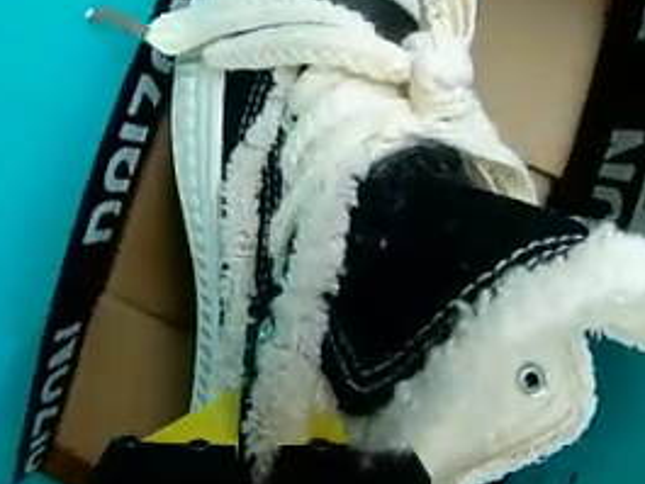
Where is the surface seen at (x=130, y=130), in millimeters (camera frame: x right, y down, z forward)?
(-72, -42, 181)

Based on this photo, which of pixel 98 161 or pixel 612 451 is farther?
pixel 98 161

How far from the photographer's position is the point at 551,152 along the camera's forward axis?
0.684 feet

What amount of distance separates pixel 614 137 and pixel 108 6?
0.190 meters

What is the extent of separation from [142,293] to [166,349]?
0.029m

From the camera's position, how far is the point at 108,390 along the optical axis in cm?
23.7

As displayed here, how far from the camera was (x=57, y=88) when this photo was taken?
0.438 ft

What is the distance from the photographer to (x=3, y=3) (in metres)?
0.099

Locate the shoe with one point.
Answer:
[383, 244]

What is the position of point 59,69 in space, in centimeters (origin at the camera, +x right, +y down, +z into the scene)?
(-7.6, -5.0, 13.0)

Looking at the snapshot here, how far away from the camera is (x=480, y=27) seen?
20.4 centimetres

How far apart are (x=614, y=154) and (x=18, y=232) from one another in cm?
21.6

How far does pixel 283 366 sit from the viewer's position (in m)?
0.106

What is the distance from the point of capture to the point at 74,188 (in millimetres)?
163

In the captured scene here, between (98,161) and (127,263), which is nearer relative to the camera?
(98,161)

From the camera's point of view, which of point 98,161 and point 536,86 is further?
point 536,86

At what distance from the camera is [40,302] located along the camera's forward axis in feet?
0.555

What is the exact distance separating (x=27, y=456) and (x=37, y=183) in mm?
144
